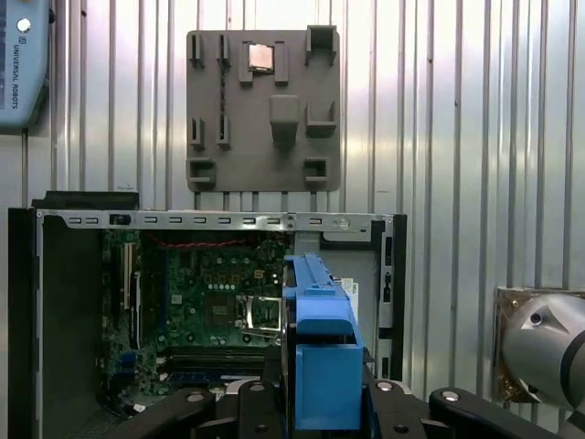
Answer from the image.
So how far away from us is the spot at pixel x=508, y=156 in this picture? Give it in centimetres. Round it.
50 cm
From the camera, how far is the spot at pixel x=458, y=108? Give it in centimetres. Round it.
50 cm
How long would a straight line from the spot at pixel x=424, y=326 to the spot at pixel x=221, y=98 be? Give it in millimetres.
420 mm
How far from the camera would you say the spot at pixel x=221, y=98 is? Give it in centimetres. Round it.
49 cm
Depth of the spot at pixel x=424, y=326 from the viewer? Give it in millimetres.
507 mm
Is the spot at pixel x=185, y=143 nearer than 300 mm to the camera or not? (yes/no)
No
